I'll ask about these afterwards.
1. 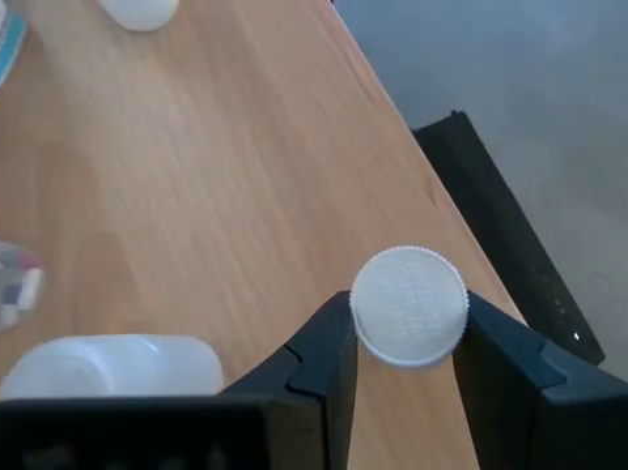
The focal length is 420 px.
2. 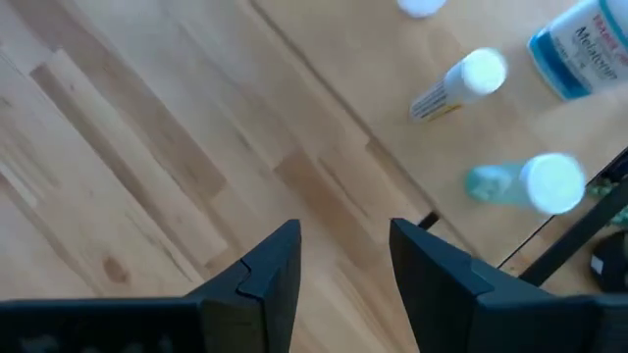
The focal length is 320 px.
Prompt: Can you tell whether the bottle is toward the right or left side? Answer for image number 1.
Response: left

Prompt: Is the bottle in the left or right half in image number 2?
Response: right

